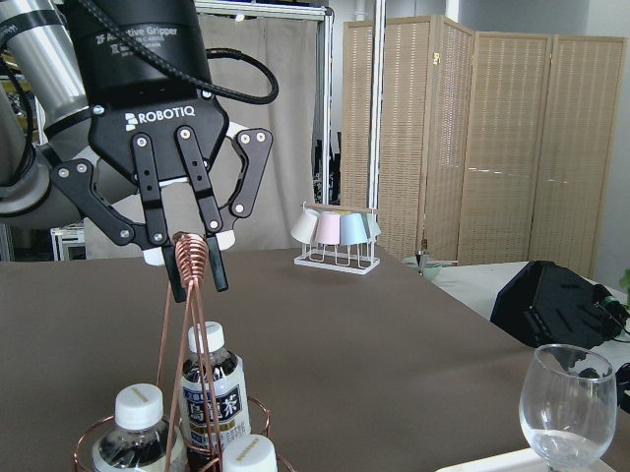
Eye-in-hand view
Which would the camera see as farther away: the spot at [482, 239] or the spot at [273, 189]?

The spot at [482, 239].

For this image, determine the depth of the spot at [179, 38].

0.9 ft.

Between the spot at [273, 189] and the spot at [516, 225], how far is it?

4.3 ft.

So how far away from us is the spot at [455, 258] in this picture?

7.9 ft.

